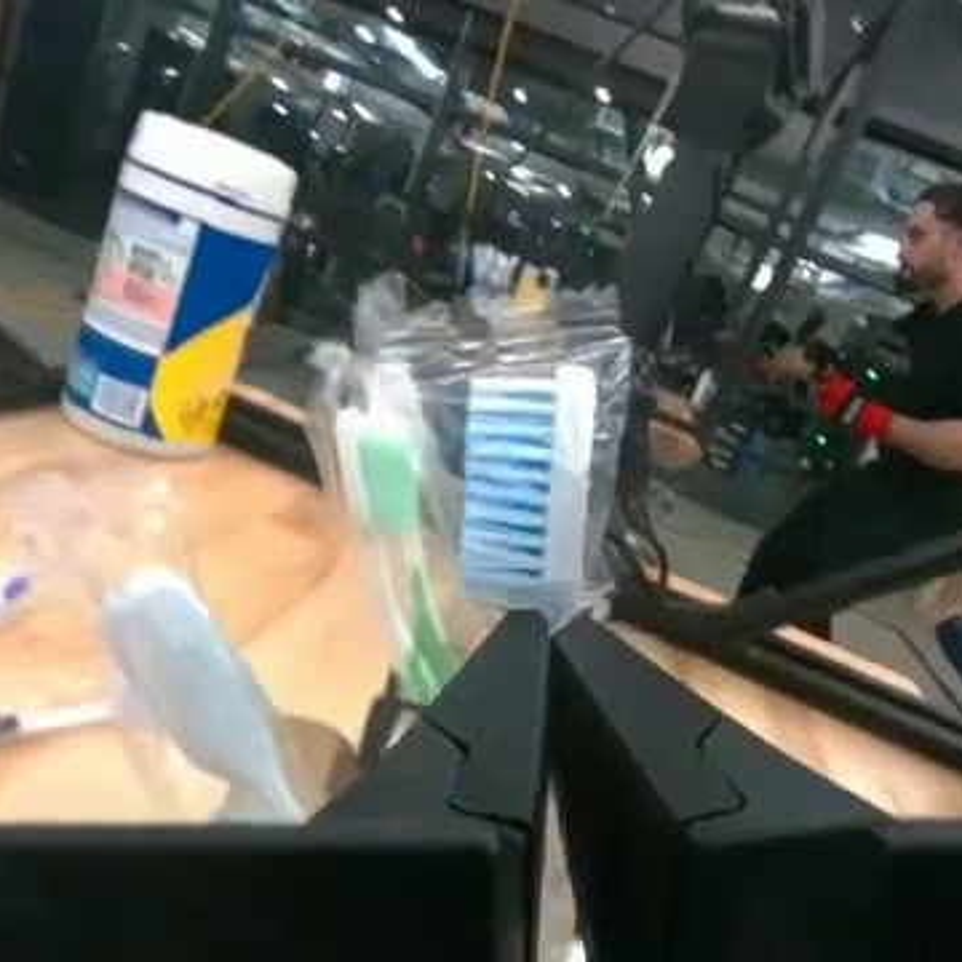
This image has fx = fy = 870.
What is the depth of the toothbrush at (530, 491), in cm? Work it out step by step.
Real size ≈ 1.7 cm
Endpoints: (465, 488), (587, 495)
Apparent size = √((587 - 465)² + (495 - 488)²) = 122 px
Distance from the camera = focal length · real size / apparent size = 870 · 1.7 / 122 = 12.1 cm
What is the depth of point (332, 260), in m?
4.736
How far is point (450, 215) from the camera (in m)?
4.671
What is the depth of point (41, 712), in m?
0.313
